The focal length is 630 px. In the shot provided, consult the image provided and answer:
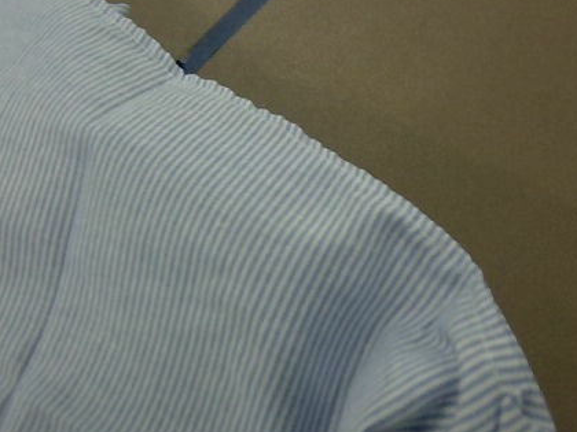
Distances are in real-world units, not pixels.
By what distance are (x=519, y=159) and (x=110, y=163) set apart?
0.405ft

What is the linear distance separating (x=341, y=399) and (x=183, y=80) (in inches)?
4.41

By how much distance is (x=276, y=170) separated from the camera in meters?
0.178

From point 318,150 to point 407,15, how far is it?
69 millimetres

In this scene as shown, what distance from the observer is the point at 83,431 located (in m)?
0.188

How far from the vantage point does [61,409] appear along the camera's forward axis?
0.627 ft

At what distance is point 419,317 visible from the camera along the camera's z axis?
0.536 ft

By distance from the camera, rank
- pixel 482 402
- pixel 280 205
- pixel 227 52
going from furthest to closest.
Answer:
pixel 227 52 > pixel 280 205 > pixel 482 402

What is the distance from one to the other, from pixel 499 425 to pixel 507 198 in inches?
2.71

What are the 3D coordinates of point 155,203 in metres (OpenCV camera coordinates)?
(-0.039, -0.004, 0.185)

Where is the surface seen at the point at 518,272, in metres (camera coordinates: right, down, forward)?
(0.065, 0.016, 0.182)

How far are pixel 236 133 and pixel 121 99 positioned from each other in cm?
4.4

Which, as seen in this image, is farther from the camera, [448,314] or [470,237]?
[470,237]

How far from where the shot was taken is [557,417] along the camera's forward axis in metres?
0.170

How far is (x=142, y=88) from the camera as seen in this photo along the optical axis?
205mm

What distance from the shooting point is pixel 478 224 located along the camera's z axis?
7.44 inches

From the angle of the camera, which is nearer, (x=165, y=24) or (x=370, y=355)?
(x=370, y=355)

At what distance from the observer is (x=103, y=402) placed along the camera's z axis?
7.40 inches

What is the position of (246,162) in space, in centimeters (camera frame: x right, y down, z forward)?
(-1.2, -1.5, 18.1)

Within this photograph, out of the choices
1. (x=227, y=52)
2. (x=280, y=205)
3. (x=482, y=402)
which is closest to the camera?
(x=482, y=402)

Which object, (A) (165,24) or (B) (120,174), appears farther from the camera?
(A) (165,24)

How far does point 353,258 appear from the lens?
0.541 ft

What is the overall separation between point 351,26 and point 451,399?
130mm
